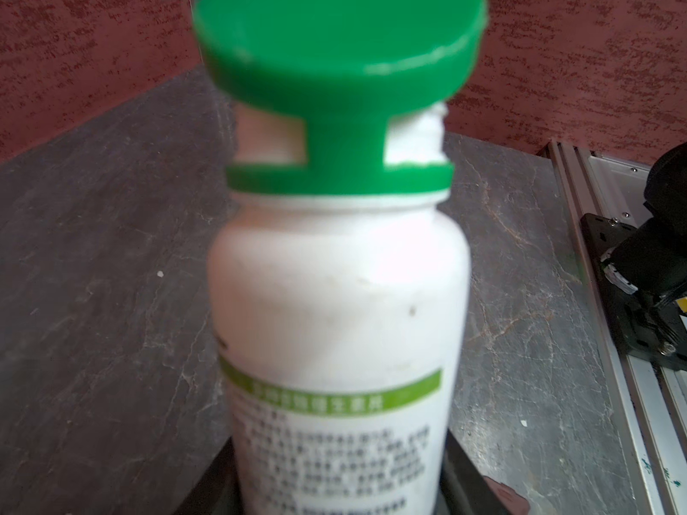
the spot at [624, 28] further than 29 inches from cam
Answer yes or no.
no
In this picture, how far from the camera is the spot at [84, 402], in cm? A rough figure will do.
Roughly 21 centimetres.
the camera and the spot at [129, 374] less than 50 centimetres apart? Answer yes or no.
yes
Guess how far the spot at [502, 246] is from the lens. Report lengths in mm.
The camera is 364 millimetres from the spot at [502, 246].
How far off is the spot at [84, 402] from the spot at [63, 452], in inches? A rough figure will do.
Best guess: 1 inch.
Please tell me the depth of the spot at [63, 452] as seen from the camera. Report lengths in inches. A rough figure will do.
That's 8 inches.
